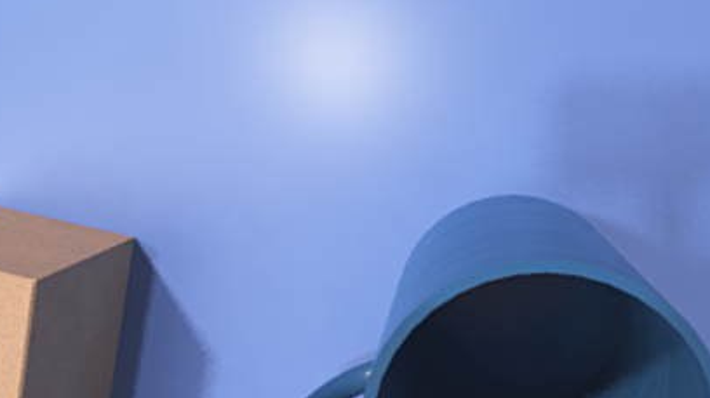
Operator: Find the real distance, not the image one, between the mug located at <524, 386> and point <200, 59>.
A: 10.6 cm B: 6.6 cm C: 17.1 cm
Robot: C: 17.1 cm
Operator: Point <301, 251> is how far from the camera?
A: 61.9 cm B: 27.0 cm C: 40.9 cm
Robot: B: 27.0 cm
Operator: Give me the range from the camera to point <119, 98>.
A: 27.1 cm B: 14.2 cm C: 51.9 cm
Robot: A: 27.1 cm
Operator: Depth reading at the mug located at <524, 386>?
A: 26.1 cm B: 42.8 cm
Robot: A: 26.1 cm
Operator: closer to camera: point <561, 51> or point <521, 251>?
A: point <561, 51> B: point <521, 251>
Robot: B: point <521, 251>
Operator: At what distance from the camera does point <683, 91> appear?
A: 35.9 cm B: 16.1 cm C: 24.1 cm D: 53.6 cm
Robot: C: 24.1 cm
Operator: What's the depth to point <54, 7>?
A: 39.0 cm B: 27.0 cm C: 18.7 cm
Robot: B: 27.0 cm
